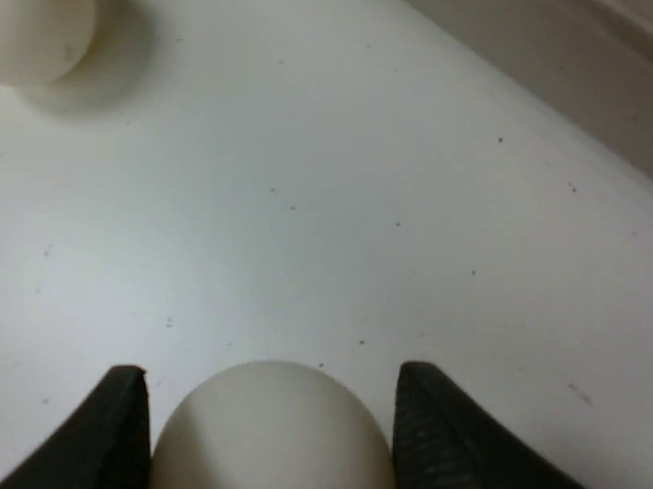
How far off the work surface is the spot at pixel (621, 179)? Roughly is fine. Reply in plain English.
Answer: The spot at pixel (621, 179) is 0in above the work surface.
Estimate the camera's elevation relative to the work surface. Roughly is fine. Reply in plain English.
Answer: The camera is 7in above the work surface.
